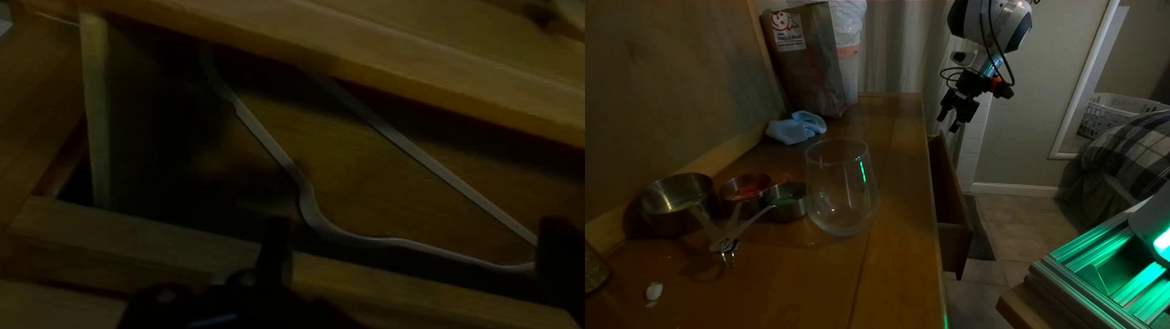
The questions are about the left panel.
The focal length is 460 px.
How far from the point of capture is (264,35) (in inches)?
7.48

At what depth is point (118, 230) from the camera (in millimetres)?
253

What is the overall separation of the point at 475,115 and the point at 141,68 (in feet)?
0.589

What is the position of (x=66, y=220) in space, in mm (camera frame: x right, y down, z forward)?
(-117, 30, 250)

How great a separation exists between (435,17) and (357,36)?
0.169 feet

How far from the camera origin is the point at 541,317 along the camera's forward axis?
28.4cm

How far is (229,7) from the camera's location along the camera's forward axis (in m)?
0.193

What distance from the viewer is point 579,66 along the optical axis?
232mm

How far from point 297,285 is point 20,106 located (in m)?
0.211

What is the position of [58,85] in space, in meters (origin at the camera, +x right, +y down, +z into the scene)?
(-0.160, -0.054, 0.331)

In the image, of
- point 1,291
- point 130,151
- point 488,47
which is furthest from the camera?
point 130,151

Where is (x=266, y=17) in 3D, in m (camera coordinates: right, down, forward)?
(-0.011, -0.061, 0.195)

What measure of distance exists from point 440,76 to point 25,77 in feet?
0.913

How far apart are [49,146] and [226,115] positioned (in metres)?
0.133

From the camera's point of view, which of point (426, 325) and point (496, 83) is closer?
point (496, 83)

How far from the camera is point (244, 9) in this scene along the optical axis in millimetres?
195

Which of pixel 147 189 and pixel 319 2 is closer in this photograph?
pixel 319 2

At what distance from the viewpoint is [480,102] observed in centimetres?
19.8

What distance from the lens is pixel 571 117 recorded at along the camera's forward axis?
0.205 meters

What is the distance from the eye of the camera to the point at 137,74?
0.862 ft

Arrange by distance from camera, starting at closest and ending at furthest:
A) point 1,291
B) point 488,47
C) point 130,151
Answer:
point 1,291
point 488,47
point 130,151

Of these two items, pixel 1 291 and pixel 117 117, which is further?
pixel 117 117

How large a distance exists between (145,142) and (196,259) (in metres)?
0.102
